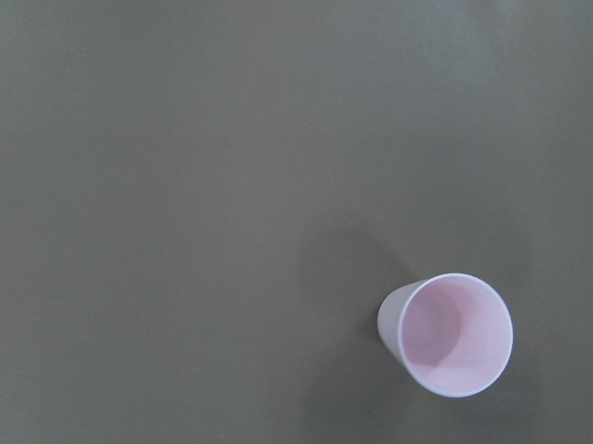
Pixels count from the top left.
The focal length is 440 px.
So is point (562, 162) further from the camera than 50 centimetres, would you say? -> no
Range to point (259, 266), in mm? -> Point (259, 266) has a depth from the camera of 338 millimetres.
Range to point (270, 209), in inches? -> The camera sees point (270, 209) at a depth of 13.5 inches.
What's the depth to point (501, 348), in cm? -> In camera coordinates, point (501, 348) has a depth of 28.2 centimetres.
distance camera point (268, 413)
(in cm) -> In camera coordinates, point (268, 413) has a depth of 32.8 centimetres.
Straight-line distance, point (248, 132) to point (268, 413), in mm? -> Measured in 3D, the distance from point (248, 132) to point (268, 413) is 215 millimetres.
